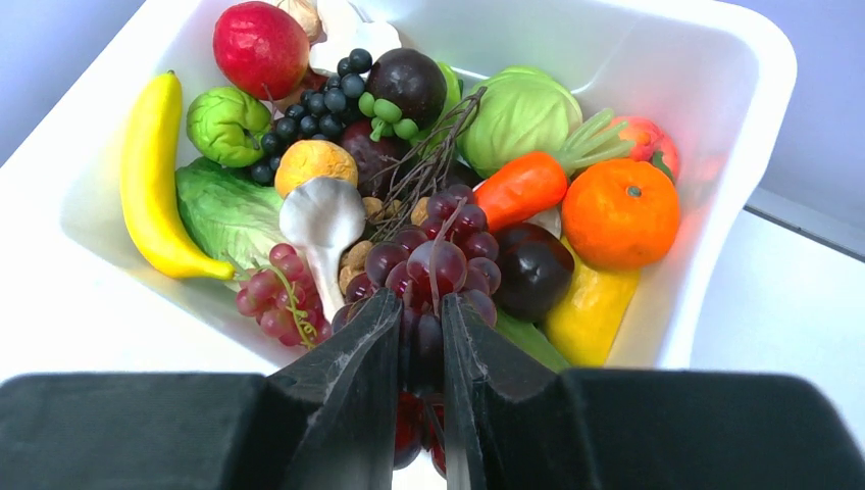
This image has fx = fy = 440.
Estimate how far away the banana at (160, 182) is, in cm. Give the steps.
Physical size: about 13.7 cm
Edges: (137, 100), (188, 276)
Size in the image = sqrt((188 - 137)^2 + (276 - 100)^2) = 183 px
Depth = focal length * physical size / size in the image = 440 * 13.7 / 183 = 32.9 cm
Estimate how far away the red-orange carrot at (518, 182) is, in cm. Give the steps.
Physical size: about 4.0 cm
Edges: (508, 162), (534, 214)
Size in the image = sqrt((534 - 508)^2 + (214 - 162)^2) = 58 px
Depth = focal length * physical size / size in the image = 440 * 4.0 / 58 = 30.3 cm
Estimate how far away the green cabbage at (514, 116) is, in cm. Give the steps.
Physical size: about 8.6 cm
Edges: (461, 136), (571, 95)
Size in the image = sqrt((571 - 461)^2 + (136 - 95)^2) = 117 px
Depth = focal length * physical size / size in the image = 440 * 8.6 / 117 = 32.3 cm
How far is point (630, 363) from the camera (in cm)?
25.4
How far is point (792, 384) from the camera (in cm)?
3.4
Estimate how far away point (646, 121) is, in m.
0.325
